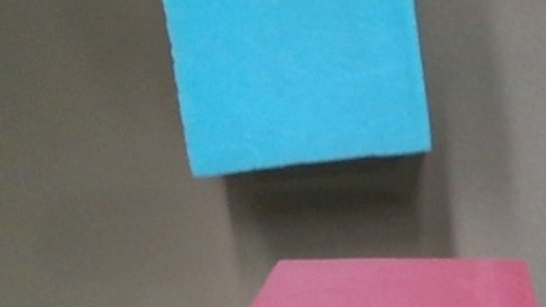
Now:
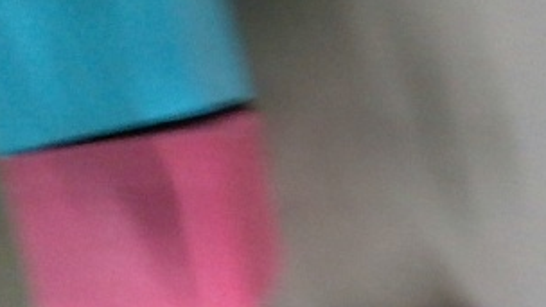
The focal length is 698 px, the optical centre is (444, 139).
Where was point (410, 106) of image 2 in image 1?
out of view
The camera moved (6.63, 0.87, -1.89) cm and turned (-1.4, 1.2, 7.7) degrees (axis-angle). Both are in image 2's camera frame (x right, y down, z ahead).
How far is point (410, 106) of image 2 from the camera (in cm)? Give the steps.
In image 1: out of view, so can't triangulate
Depth by eye ≈ 24.8 cm
